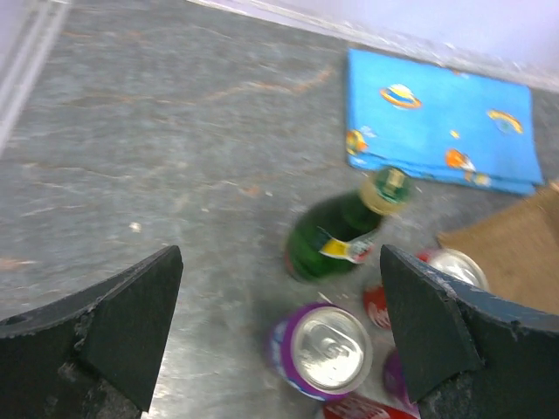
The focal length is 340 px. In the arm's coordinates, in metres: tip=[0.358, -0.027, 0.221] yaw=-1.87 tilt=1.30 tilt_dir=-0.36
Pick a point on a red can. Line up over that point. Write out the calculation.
Red can: pixel (373, 297)
Spot straight below the gripper: (243, 311)
Gap right in the image ≈ 0.122 m
Gap up in the image ≈ 0.011 m
Image right, in the arm's axes = (cos(yaw), sin(yaw)) = (cos(-1.87), sin(-1.87)) = (-0.295, -0.956)
Image up, in the arm's axes = (-sin(yaw), cos(yaw)) = (0.956, -0.295)
Move = gap right · image right + gap up · image up = 0.122 · (-0.295, -0.956) + 0.011 · (0.956, -0.295) = (-0.025, -0.120) m
Target = tip + move = (0.358, -0.027) + (-0.025, -0.120) = (0.333, -0.147) m
Length of the move = √((-0.025)² + (-0.120)²) = 0.123 m
Lined up before moving (within 0.02 m)? 0.123 ≥ 0.02, so no
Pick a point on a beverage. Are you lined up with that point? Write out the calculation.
Beverage: pixel (320, 348)
Spot straight below the gripper: (243, 311)
Gap right in the image ≈ 0.045 m
Gap up in the image ≈ -0.037 m
Image right, in the arm's axes = (cos(yaw), sin(yaw)) = (cos(-1.87), sin(-1.87)) = (-0.295, -0.956)
Image up, in the arm's axes = (-sin(yaw), cos(yaw)) = (0.956, -0.295)
Move = gap right · image right + gap up · image up = 0.045 · (-0.295, -0.956) + (-0.037) · (0.956, -0.295) = (-0.049, -0.032) m
Target = tip + move = (0.358, -0.027) + (-0.049, -0.032) = (0.309, -0.059) m
Length of the move = √((-0.049)² + (-0.032)²) = 0.059 m
Lined up (within 0.02 m)? 0.059 ≥ 0.02, so no
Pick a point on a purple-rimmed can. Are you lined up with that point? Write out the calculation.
Purple-rimmed can: pixel (393, 374)
Spot straight below the gripper: (243, 311)
Gap right in the image ≈ 0.144 m
Gap up in the image ≈ -0.059 m
Image right, in the arm's axes = (cos(yaw), sin(yaw)) = (cos(-1.87), sin(-1.87)) = (-0.295, -0.956)
Image up, in the arm's axes = (-sin(yaw), cos(yaw)) = (0.956, -0.295)
Move = gap right · image right + gap up · image up = 0.144 · (-0.295, -0.956) + (-0.059) · (0.956, -0.295) = (-0.099, -0.120) m
Target = tip + move = (0.358, -0.027) + (-0.099, -0.120) = (0.259, -0.147) m
Length of the move = √((-0.099)² + (-0.120)²) = 0.156 m
Lined up (within 0.02 m)? 0.156 ≥ 0.02, so no
